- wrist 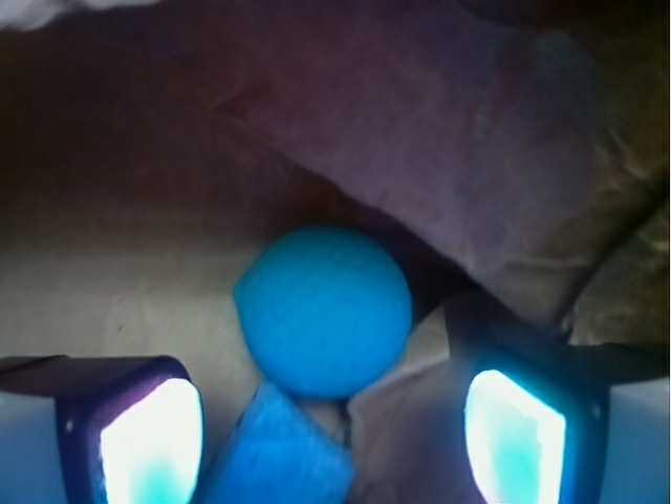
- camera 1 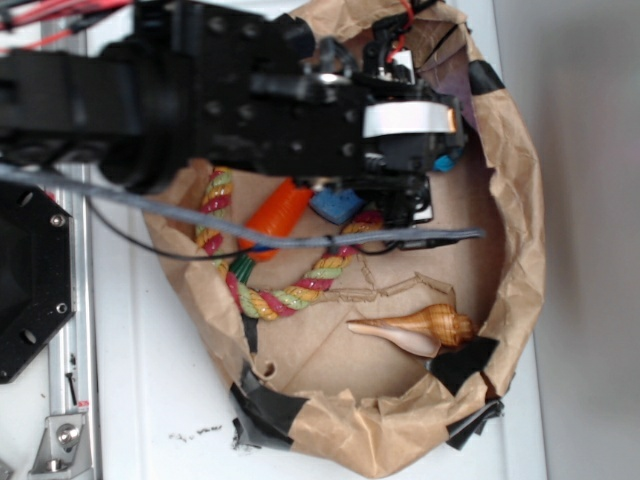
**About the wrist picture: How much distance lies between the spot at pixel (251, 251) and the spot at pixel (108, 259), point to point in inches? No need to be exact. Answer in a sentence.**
The spot at pixel (251, 251) and the spot at pixel (108, 259) sit about 2 inches from each other.

